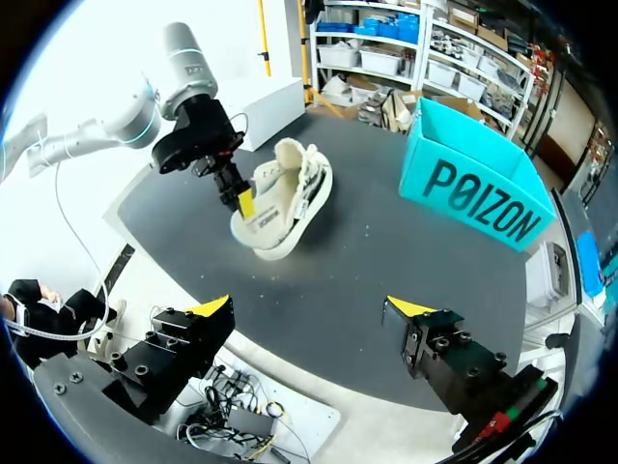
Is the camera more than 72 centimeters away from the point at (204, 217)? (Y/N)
N.
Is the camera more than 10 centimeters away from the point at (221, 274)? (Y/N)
Y.
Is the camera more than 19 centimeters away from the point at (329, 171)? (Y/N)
Y.
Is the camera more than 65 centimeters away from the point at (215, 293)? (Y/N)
N.
